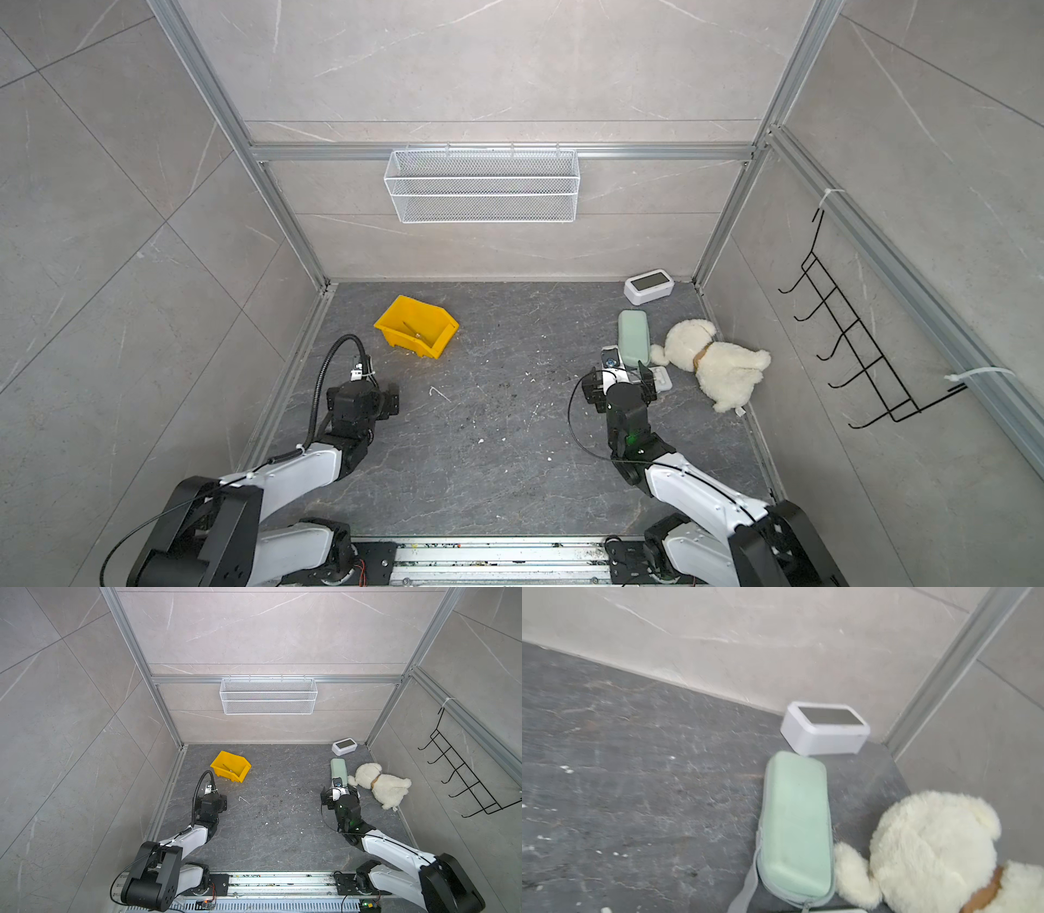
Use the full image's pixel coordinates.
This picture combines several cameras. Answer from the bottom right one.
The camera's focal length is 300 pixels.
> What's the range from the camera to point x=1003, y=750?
Approximately 459 millimeters.
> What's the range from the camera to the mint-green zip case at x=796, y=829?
Approximately 287 millimeters.
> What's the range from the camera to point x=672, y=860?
Approximately 256 millimeters.
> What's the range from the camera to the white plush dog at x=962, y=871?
Approximately 257 millimeters.
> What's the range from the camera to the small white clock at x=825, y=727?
Approximately 436 millimeters.
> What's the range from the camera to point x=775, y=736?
Approximately 460 millimeters.
